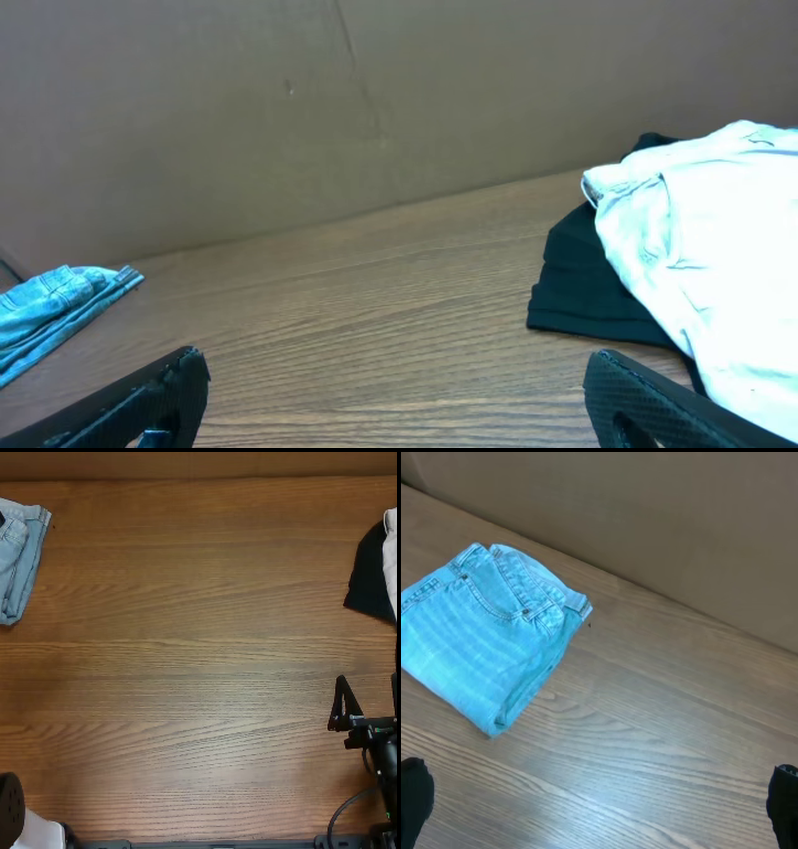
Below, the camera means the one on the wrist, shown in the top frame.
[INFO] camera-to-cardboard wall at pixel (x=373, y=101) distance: 570 millimetres.
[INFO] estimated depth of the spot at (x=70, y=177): 687 millimetres.
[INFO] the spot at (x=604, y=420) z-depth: 87 millimetres.
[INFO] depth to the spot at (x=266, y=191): 666 millimetres.
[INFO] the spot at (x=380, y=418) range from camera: 307 millimetres.
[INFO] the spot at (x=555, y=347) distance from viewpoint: 319 millimetres.
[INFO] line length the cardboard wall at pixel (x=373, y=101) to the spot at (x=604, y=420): 533 millimetres.
